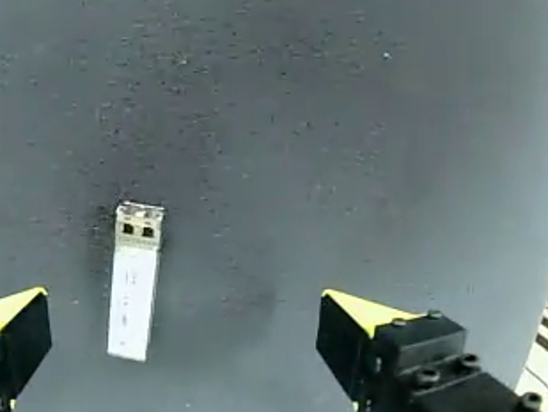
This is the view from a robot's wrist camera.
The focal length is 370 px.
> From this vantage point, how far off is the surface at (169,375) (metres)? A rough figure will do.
about 0.13 metres
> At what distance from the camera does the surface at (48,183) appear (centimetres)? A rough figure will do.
about 11 centimetres
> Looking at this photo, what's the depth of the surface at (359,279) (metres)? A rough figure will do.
about 0.13 metres
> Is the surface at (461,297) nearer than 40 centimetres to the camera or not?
yep
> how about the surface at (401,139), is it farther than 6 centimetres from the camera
yep
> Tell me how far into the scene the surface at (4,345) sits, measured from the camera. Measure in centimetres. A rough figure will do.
about 6 centimetres
